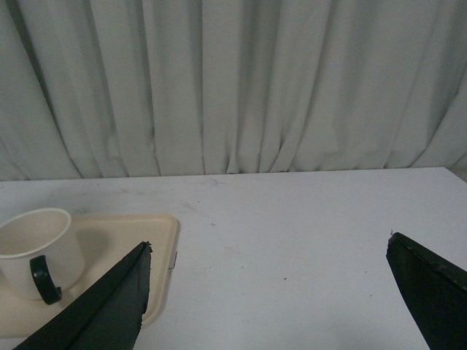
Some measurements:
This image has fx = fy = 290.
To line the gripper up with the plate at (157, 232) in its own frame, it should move 141 mm to the left and 261 mm down.
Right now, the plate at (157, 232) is 428 mm from the gripper tips.
